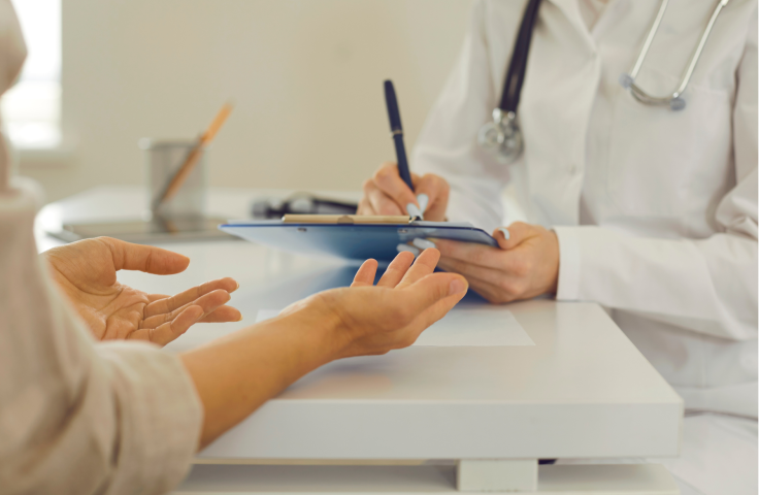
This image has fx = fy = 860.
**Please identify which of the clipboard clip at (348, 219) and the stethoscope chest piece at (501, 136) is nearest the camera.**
the clipboard clip

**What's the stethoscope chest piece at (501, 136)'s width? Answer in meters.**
0.048 m

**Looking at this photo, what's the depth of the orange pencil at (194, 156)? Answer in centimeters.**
103.5 cm

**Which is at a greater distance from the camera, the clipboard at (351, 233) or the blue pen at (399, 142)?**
the blue pen

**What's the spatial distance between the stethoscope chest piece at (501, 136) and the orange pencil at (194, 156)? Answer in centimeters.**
37.2 cm

